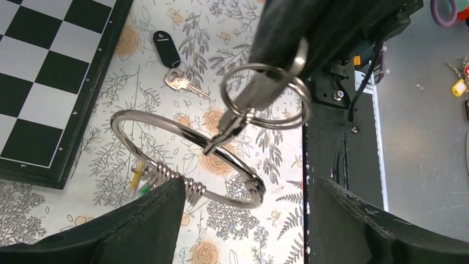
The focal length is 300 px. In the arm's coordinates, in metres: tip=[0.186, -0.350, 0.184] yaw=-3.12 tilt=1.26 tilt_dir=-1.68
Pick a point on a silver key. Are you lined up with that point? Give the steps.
Silver key: at (174, 80)
Spot straight below the gripper: (189, 221)
Gap right in the image ≈ -0.031 m
Gap up in the image ≈ 0.155 m
Image right, in the arm's axes = (cos(yaw), sin(yaw)) = (cos(-3.12), sin(-3.12)) = (-1.000, -0.022)
Image up, in the arm's axes = (-sin(yaw), cos(yaw)) = (0.022, -1.000)
Move = gap right * image right + gap up * image up = -0.031 * (-1.000, -0.022) + 0.155 * (0.022, -1.000) = (0.034, -0.154) m
New position = tip + move = (0.186, -0.350) + (0.034, -0.154) = (0.220, -0.504) m
Length of the move = sqrt(0.034^2 + (-0.154)^2) = 0.158 m
Lined up (within 0.02 m)? 0.158 >= 0.02, so no
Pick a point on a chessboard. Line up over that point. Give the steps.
Chessboard: at (42, 26)
Spot straight below the gripper: (189, 221)
Gap right in the image ≈ -0.158 m
Gap up in the image ≈ 0.169 m
Image right, in the arm's axes = (cos(yaw), sin(yaw)) = (cos(-3.12), sin(-3.12)) = (-1.000, -0.022)
Image up, in the arm's axes = (-sin(yaw), cos(yaw)) = (0.022, -1.000)
Move = gap right * image right + gap up * image up = -0.158 * (-1.000, -0.022) + 0.169 * (0.022, -1.000) = (0.162, -0.166) m
New position = tip + move = (0.186, -0.350) + (0.162, -0.166) = (0.348, -0.516) m
Length of the move = sqrt(0.162^2 + (-0.166)^2) = 0.232 m
Lined up before moving (within 0.02 m)? 0.232 >= 0.02, so no
